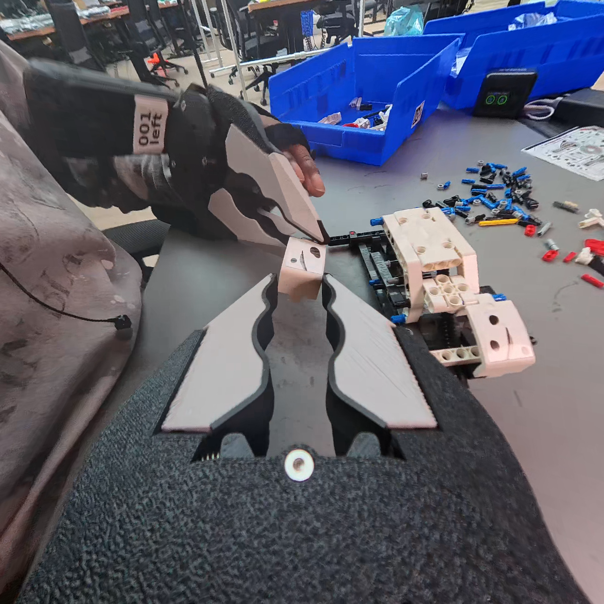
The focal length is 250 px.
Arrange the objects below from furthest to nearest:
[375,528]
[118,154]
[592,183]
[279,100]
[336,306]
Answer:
1. [279,100]
2. [592,183]
3. [118,154]
4. [336,306]
5. [375,528]

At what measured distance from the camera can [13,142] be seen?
8.09 inches

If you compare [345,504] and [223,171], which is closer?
[345,504]

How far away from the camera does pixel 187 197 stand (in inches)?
8.55

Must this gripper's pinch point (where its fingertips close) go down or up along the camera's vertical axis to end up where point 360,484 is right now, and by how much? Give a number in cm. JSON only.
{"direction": "down", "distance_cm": 5.0}

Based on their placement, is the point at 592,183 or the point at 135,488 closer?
the point at 135,488

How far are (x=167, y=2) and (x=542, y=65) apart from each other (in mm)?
5659

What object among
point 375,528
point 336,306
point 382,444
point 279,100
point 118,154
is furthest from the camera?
point 279,100

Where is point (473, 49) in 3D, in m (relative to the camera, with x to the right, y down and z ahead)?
(0.283, -0.418, 0.419)

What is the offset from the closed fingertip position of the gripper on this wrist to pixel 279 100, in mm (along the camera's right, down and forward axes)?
(-37, -319, 268)

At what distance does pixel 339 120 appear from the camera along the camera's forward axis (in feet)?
1.667

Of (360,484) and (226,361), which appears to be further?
(226,361)

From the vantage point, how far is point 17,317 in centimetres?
16.8

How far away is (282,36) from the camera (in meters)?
2.497

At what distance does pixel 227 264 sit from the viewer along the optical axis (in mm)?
297

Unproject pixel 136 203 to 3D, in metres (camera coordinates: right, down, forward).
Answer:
(-0.231, -0.137, 0.352)

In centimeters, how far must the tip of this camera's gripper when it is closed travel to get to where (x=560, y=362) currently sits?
20.7

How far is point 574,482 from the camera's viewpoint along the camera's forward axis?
149 mm

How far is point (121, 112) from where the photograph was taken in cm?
16.4

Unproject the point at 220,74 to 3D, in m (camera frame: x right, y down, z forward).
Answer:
(-1.227, -3.416, 3.808)

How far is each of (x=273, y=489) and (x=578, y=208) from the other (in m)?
0.417

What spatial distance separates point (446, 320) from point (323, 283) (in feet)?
0.269

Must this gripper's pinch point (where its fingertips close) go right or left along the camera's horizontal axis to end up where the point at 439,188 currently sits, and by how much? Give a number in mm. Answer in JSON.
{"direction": "right", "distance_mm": 185}

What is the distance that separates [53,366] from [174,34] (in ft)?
19.521

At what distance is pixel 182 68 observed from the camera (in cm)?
414.1

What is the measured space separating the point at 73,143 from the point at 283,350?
19.5 cm

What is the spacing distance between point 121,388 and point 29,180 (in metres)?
0.188
